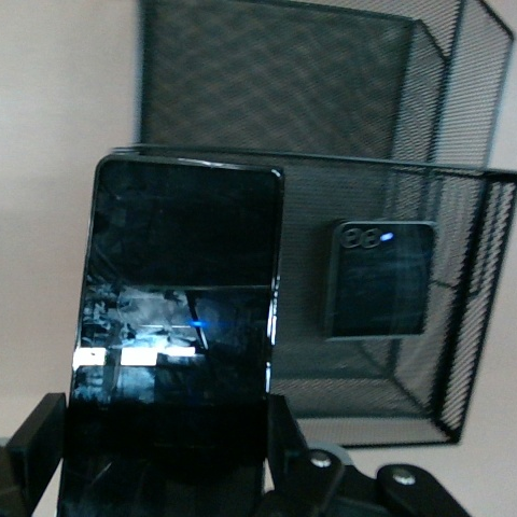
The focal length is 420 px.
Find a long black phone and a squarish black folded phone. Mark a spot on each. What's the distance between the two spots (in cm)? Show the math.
Long black phone: at (178, 355), depth ≈ 15.6 cm
Squarish black folded phone: at (380, 277), depth ≈ 27.7 cm
Offset across the image ≈ 13.2 cm
Depth offset = 27.7 − 15.6 = 12.1 cm
Straight-line distance = √(offset across the image² + depth offset²) = √(13.2² + 12.1²) = 17.9 cm
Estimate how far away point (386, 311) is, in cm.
28.2
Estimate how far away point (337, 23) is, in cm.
37.0
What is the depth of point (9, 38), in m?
0.347
